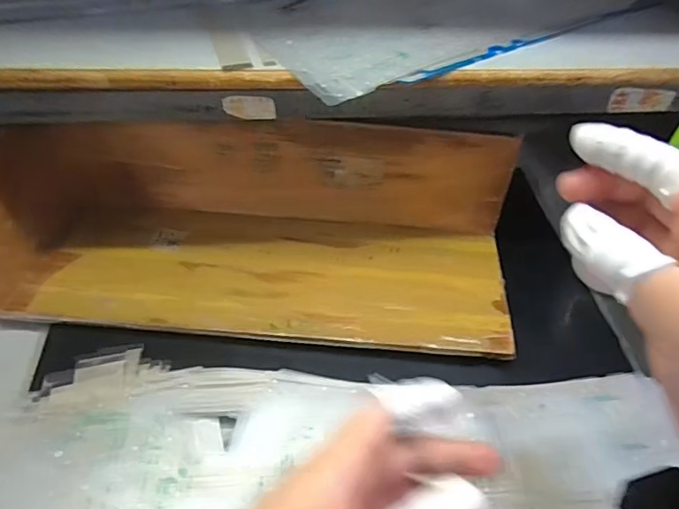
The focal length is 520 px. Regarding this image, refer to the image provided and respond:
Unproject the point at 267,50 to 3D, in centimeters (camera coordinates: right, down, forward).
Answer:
(-5.1, -14.4, 37.4)

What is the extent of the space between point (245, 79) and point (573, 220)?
0.802 ft

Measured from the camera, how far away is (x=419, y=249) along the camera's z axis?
508 mm

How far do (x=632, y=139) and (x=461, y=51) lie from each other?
0.617 ft

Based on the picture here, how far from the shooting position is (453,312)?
1.479 feet

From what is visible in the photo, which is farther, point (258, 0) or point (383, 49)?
point (258, 0)

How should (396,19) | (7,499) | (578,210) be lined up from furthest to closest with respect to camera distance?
(396,19)
(7,499)
(578,210)

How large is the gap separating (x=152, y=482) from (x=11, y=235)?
0.877 feet

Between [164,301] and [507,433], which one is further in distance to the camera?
[164,301]

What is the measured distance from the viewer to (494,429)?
0.336 m

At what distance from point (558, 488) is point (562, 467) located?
17mm

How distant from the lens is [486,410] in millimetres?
349

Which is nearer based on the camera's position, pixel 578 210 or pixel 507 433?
pixel 578 210

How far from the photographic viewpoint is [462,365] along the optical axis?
1.371ft

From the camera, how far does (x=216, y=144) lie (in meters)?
0.498

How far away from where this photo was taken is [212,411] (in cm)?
35.0

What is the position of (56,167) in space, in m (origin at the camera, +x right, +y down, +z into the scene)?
(-0.265, -0.081, 0.504)

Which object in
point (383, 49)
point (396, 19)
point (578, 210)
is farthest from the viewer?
point (396, 19)

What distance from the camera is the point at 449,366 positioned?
41.5cm

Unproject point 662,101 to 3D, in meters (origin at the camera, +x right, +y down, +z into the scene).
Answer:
(0.250, -0.119, 0.392)

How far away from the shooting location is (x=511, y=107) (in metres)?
0.390

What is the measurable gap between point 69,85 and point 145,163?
163mm

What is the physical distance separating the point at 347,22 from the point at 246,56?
0.091 metres
